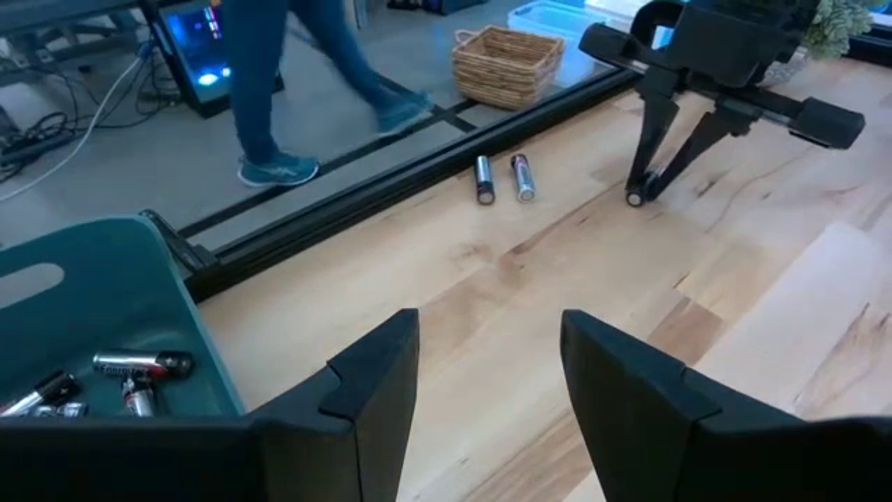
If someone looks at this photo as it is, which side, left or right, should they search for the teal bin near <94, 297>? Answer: Left
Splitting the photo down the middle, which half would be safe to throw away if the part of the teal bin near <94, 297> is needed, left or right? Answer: Right
